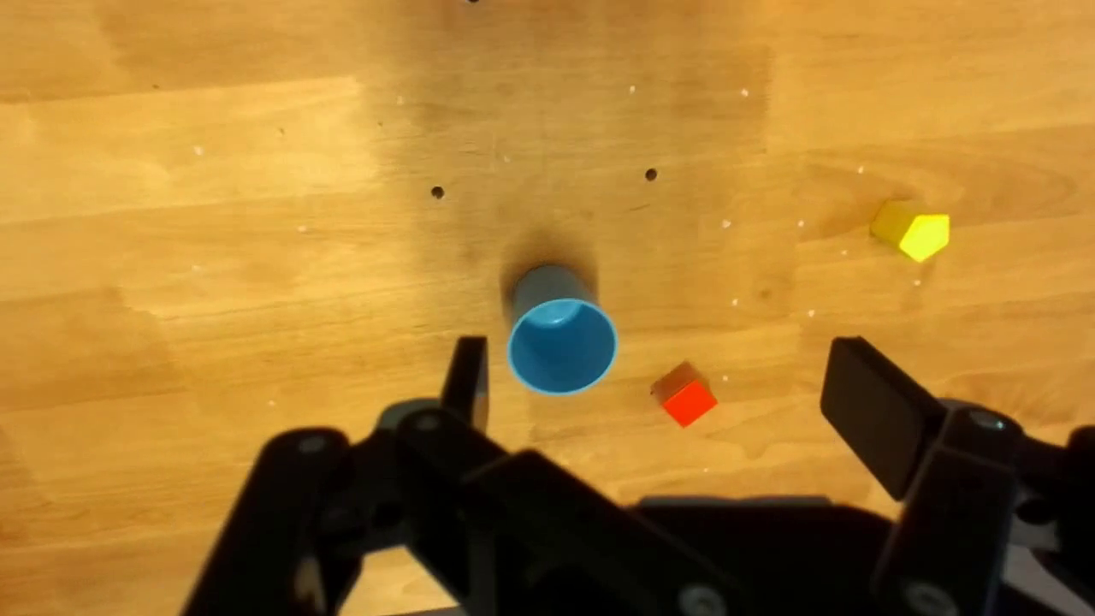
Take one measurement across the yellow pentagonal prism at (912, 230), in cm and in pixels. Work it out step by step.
True span ~ 6.0 cm
Endpoints: (874, 216), (947, 244)
Apparent span = sqrt((947 - 874)**2 + (244 - 216)**2) = 78 px
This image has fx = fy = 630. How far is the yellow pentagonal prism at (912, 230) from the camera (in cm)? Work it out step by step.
Depth = focal length * true span / apparent span = 630 * 6.0 / 78 = 48.5 cm
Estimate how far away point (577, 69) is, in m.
0.441
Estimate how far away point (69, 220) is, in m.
0.451
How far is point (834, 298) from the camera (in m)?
0.539
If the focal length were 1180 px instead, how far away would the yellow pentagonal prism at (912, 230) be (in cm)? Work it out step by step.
Depth = focal length * true span / apparent span = 1180 * 6.0 / 78 = 90.8 cm
